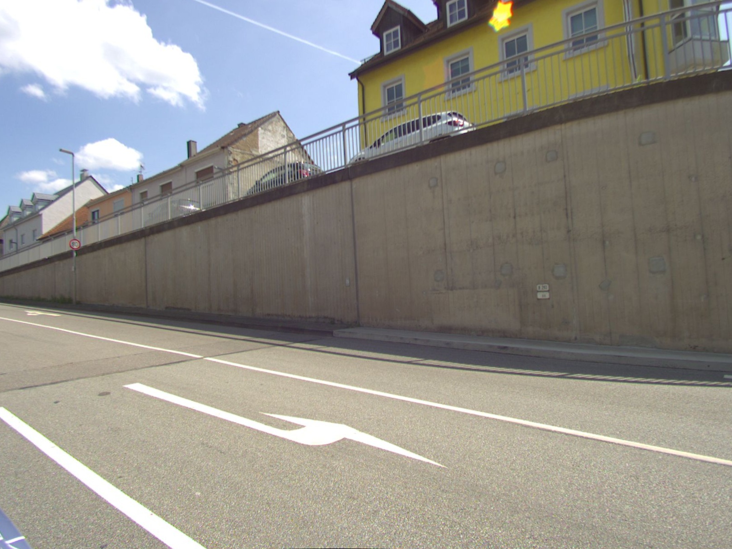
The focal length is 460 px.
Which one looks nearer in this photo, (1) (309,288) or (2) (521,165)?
(2) (521,165)

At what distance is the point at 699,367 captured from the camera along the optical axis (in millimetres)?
7149

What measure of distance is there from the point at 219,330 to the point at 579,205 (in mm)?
9775

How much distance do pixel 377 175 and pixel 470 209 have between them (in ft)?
9.02

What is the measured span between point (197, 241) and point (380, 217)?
28.1ft

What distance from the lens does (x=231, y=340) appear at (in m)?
10.8

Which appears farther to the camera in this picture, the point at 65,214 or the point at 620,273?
the point at 65,214

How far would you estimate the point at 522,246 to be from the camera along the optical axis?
9559 mm

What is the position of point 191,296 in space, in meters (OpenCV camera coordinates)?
(-6.71, 0.83, 17.22)

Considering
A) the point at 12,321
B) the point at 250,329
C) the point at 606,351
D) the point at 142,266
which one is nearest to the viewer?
the point at 606,351

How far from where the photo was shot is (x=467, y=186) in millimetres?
10325

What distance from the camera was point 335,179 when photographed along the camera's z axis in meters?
12.5

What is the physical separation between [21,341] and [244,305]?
6.20m

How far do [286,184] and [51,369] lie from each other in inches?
328

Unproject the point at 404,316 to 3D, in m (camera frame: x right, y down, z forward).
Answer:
(0.93, 0.99, 11.24)

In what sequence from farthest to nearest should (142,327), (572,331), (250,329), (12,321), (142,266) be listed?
(142,266) > (12,321) > (142,327) > (250,329) > (572,331)

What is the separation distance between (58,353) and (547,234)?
1022cm

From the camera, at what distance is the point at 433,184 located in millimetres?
10806

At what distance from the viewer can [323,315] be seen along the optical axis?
12.9 m

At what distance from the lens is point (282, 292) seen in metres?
14.0

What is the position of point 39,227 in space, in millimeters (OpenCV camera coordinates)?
(-36279, -5051, 48678)

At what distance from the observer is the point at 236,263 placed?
1548cm

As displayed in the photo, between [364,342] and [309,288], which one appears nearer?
[364,342]
